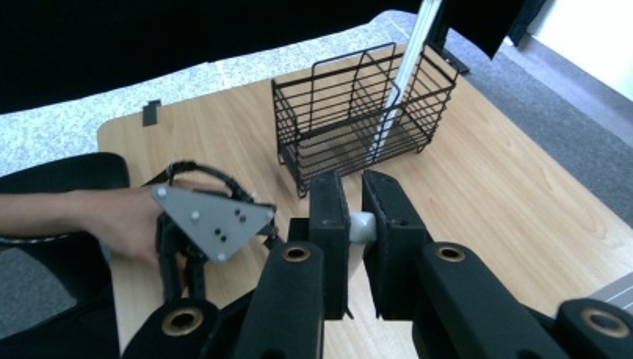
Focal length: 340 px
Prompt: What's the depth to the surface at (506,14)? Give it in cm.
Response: 123.1

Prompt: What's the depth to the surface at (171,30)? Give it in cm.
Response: 126.8

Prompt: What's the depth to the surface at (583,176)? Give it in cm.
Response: 127.1

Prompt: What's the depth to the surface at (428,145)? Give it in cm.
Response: 50.9

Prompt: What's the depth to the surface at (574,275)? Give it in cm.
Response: 38.9

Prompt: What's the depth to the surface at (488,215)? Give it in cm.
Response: 43.6

